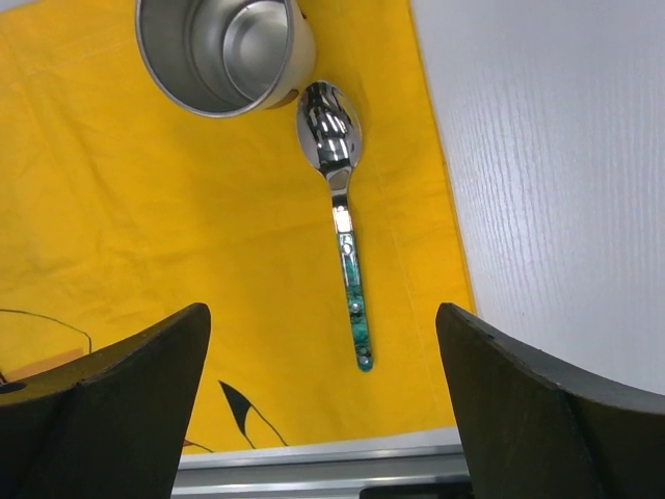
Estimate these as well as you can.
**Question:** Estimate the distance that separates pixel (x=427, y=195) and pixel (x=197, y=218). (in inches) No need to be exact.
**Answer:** About 7 in, straight-line.

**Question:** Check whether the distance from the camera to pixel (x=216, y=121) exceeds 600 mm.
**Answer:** Nope

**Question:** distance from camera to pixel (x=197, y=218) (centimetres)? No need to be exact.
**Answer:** 31 cm.

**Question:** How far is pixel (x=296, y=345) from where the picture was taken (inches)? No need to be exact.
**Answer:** Estimated at 13 in.

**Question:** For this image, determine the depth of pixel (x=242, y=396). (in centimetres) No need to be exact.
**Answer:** It's 35 cm away.

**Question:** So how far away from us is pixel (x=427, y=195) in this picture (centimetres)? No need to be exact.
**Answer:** Maybe 27 cm.

